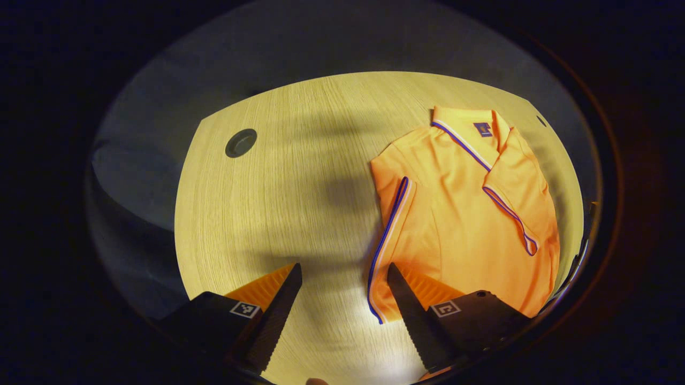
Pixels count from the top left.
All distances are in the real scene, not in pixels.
Straight-line distance, point <327, 193> to point <360, 77>: 239 millimetres.
Measured in 3D, the distance from point <448, 208> to point <323, 177> is 139 millimetres.
The camera is separated from point <424, 212> by 156 millimetres.
The estimated depth of point <323, 177> from the camera is 180 millimetres.
The camera sees point <448, 208> at a depth of 157 millimetres.
As the crow flies, point <328, 198> to point <452, 209> is 133 millimetres.
